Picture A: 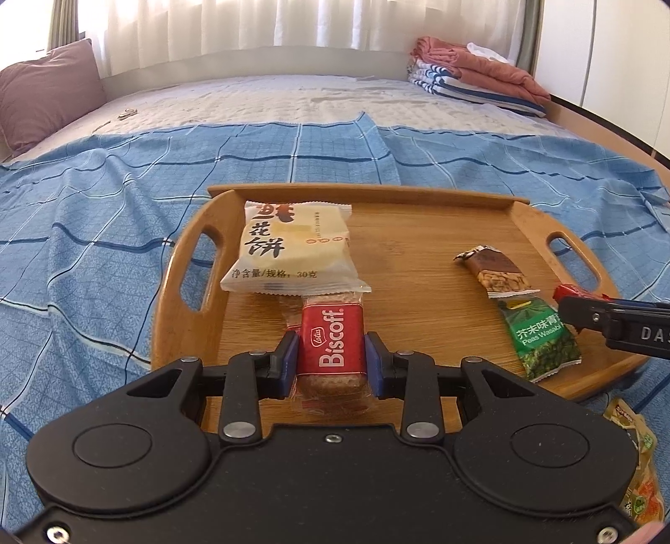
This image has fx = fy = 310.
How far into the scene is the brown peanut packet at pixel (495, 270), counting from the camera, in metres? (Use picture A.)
0.220
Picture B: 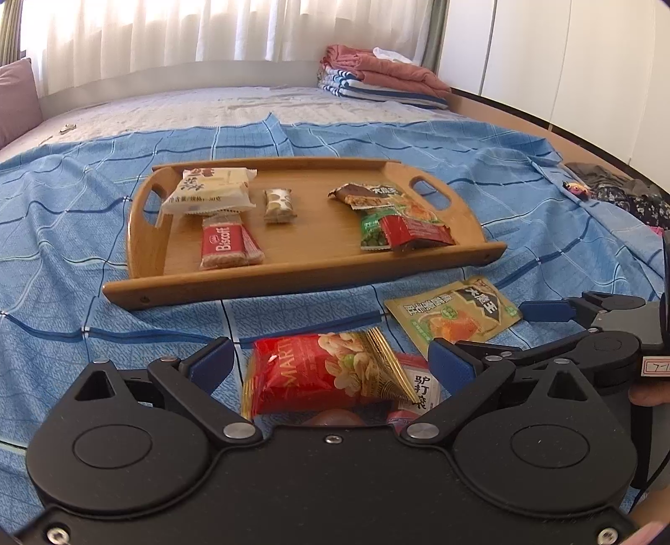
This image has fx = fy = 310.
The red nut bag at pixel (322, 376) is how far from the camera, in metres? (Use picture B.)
0.133
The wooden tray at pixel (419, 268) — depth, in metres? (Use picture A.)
0.243
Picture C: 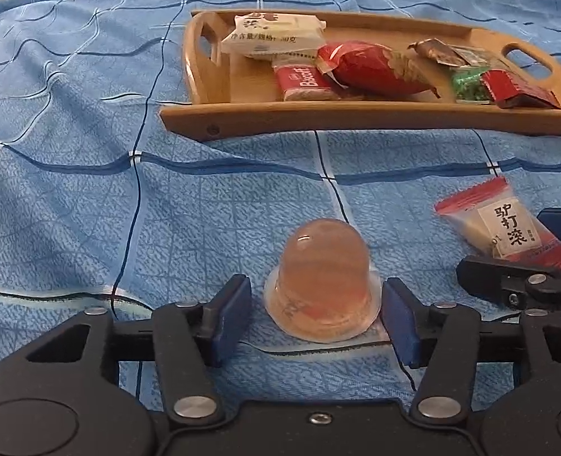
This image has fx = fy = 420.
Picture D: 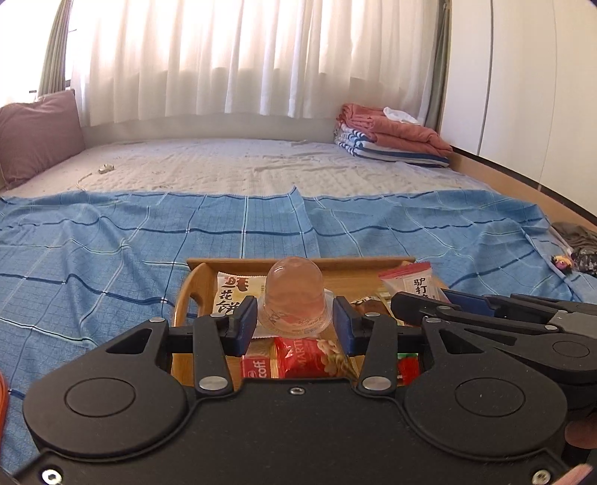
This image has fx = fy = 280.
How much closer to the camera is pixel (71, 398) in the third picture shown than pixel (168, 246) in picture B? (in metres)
0.195
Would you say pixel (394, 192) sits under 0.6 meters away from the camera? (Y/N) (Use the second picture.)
Y
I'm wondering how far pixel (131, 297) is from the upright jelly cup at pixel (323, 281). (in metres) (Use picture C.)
0.071
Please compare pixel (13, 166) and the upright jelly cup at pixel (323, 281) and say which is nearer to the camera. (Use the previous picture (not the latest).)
upright jelly cup at pixel (323, 281)
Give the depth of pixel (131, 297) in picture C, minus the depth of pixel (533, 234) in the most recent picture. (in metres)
-0.461
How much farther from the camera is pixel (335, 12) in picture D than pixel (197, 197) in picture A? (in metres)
0.874
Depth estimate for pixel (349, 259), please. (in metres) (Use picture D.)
0.439
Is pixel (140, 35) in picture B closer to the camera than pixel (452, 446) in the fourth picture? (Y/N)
N
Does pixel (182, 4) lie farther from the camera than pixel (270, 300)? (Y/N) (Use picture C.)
Y
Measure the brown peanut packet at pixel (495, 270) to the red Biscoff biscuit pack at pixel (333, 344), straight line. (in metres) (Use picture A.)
0.152
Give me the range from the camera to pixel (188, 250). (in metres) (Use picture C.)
0.182
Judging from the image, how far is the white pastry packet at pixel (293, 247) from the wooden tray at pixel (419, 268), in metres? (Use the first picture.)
0.102
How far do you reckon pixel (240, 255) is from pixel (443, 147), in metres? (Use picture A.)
0.423
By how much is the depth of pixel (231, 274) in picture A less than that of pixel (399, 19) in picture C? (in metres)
0.246
